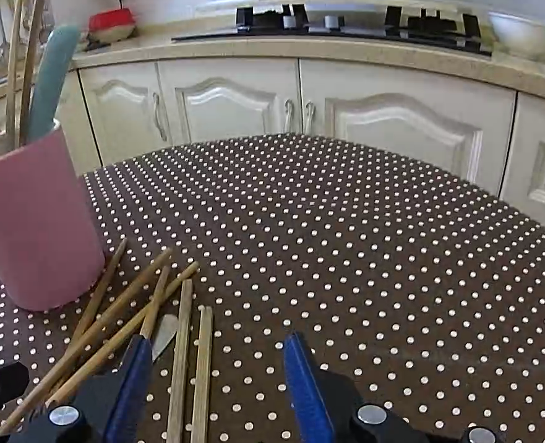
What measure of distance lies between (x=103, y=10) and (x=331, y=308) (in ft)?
6.30

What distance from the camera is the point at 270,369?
17.6cm

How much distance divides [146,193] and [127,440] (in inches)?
11.17

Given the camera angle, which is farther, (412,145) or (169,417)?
(412,145)

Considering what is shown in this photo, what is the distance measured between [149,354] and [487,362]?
0.17m

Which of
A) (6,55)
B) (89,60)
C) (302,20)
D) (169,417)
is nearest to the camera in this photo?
(169,417)

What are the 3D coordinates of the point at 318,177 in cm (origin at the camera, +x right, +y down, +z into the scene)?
(4.2, -3.9, 34.3)

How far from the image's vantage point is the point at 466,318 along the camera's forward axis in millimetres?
193

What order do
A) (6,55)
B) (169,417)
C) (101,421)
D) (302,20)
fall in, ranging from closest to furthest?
(101,421) < (169,417) < (302,20) < (6,55)

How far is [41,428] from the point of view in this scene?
6.0cm

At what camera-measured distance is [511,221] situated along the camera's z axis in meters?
0.27

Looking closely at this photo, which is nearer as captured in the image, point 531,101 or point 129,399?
point 129,399

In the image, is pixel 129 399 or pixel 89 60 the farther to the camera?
pixel 89 60

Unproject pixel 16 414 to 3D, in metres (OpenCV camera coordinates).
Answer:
(-0.120, 0.092, 0.135)

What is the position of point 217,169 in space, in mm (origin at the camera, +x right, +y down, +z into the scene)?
(-53, -51, 365)

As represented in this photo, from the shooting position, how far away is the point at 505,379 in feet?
0.51

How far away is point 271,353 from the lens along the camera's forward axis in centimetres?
18.3

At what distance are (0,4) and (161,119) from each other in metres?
1.07

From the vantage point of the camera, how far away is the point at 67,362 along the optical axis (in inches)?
6.56

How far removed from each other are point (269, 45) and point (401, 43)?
24.9 centimetres

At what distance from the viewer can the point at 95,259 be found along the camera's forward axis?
0.23m

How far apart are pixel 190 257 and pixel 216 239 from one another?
0.082 feet

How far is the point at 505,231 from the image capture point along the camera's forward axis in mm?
258
